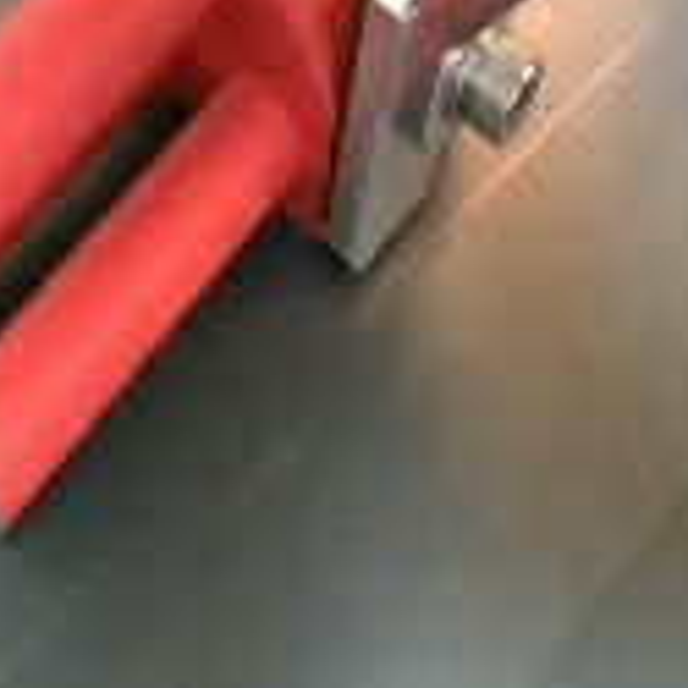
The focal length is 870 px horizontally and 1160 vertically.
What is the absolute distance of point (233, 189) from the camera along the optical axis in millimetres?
122

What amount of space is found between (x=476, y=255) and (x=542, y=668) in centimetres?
4.9

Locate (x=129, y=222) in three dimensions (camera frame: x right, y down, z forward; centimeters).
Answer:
(-3.0, -1.3, 11.6)

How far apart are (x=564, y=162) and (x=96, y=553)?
0.301ft

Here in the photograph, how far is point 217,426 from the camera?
0.129 m

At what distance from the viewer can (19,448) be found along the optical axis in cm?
10.7

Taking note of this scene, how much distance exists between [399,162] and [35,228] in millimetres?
60

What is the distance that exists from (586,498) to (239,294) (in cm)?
5.5

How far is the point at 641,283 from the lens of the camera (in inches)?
5.74

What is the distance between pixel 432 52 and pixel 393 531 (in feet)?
0.164

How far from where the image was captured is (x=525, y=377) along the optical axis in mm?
137

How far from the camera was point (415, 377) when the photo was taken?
135 millimetres

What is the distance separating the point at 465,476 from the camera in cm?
13.0

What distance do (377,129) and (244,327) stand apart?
0.031 m

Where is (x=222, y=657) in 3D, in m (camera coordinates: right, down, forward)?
(-0.016, 0.031, 0.116)

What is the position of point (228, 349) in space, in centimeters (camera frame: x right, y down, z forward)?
(-1.8, 0.1, 13.4)

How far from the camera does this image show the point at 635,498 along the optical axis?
0.430ft

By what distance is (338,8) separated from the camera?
0.124 meters
